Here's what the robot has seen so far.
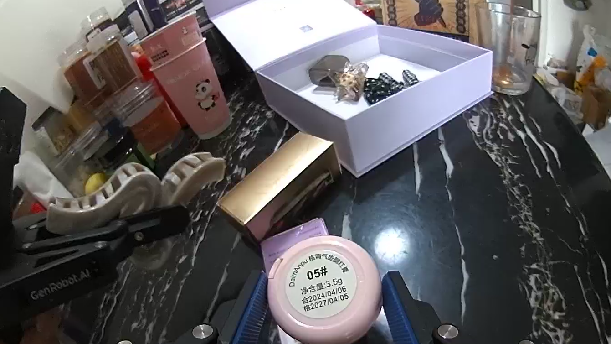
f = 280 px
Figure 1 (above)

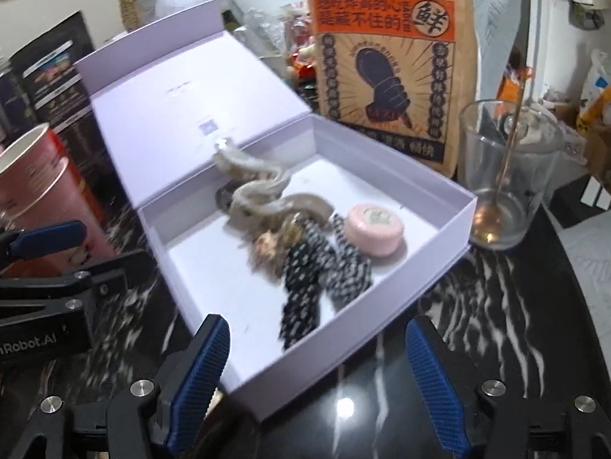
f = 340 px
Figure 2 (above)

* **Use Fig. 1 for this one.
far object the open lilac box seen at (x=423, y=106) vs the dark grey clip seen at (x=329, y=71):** dark grey clip
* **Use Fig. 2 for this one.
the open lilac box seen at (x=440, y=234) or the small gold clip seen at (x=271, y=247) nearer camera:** open lilac box
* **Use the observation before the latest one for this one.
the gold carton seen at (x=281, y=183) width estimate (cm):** 5.0
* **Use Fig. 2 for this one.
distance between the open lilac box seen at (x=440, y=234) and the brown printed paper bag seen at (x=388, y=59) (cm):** 17.4
